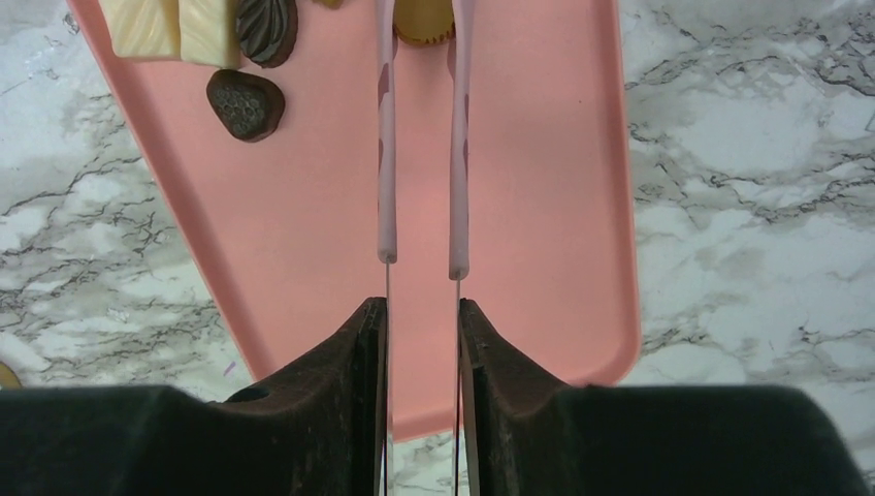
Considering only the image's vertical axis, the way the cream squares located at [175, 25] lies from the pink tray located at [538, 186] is up.
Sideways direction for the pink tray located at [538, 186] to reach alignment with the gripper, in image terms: left.
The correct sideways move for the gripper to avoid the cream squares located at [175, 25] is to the right.
